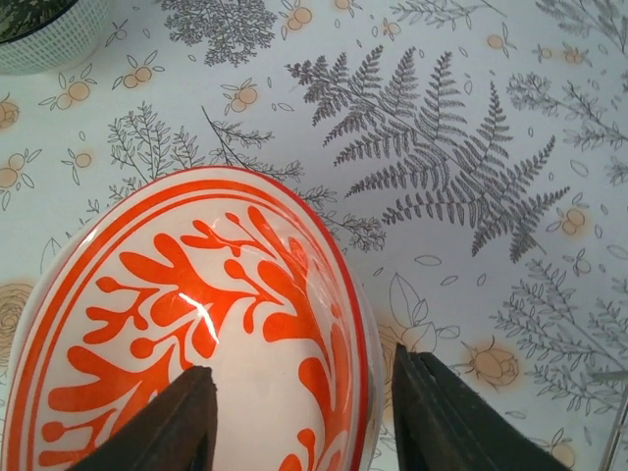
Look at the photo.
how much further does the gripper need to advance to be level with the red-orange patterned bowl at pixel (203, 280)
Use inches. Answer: The red-orange patterned bowl at pixel (203, 280): 2.0in.
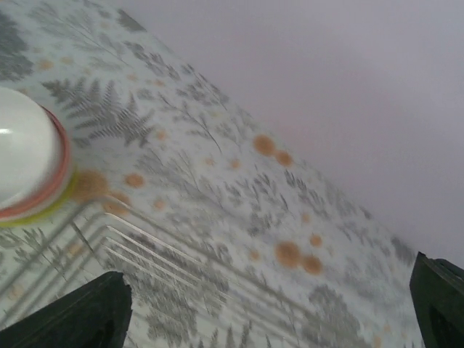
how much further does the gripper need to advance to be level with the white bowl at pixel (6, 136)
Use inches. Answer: The white bowl at pixel (6, 136): 8.6in.
